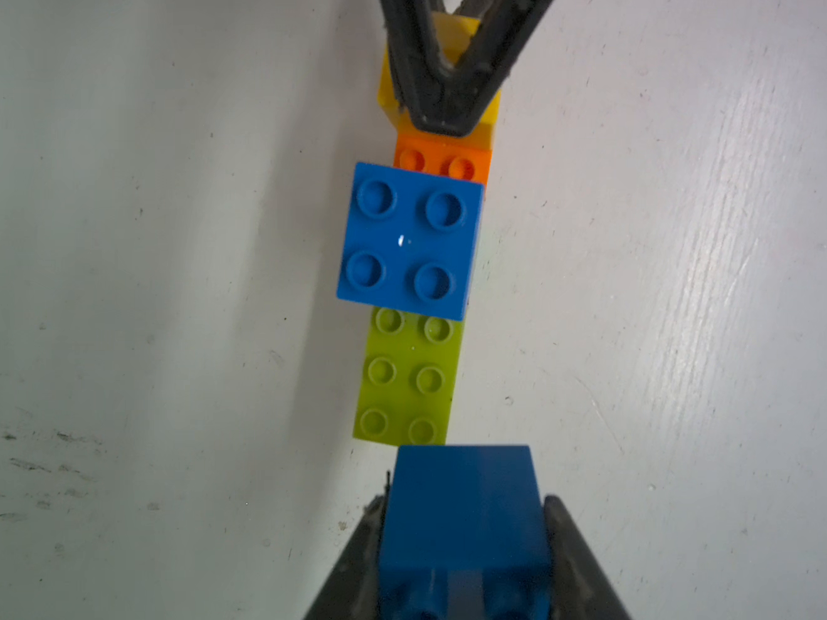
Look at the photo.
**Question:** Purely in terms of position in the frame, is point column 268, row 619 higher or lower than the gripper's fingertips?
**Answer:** Point column 268, row 619 is lower in the frame.

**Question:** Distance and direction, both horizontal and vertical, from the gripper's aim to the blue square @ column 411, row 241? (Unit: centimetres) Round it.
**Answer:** Shift 2 cm left and 4 cm up.

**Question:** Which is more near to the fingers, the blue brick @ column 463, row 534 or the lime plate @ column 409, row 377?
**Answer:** The blue brick is closer.

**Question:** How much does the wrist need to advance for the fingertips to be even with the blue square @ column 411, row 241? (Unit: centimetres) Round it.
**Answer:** Approx. 5 cm.

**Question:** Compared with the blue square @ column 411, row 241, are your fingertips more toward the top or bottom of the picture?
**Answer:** The fingertips are nearer the bottom of the picture than the blue square @ column 411, row 241.

